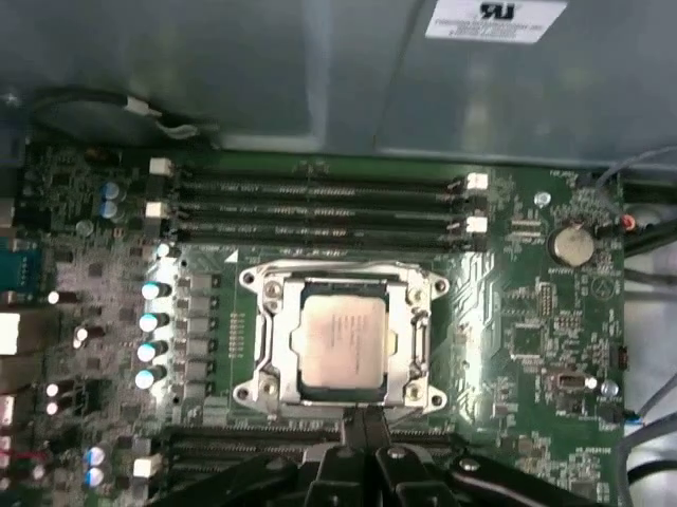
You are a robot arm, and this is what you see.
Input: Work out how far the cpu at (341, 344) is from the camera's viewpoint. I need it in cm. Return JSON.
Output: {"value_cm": 19.6}
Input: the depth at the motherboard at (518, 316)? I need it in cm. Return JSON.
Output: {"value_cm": 20.9}
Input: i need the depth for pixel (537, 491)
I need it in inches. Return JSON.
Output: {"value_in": 3.8}
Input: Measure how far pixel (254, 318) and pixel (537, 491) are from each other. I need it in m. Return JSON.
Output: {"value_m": 0.140}
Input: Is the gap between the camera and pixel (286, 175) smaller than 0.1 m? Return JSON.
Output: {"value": false}
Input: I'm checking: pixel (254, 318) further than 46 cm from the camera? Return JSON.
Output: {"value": false}
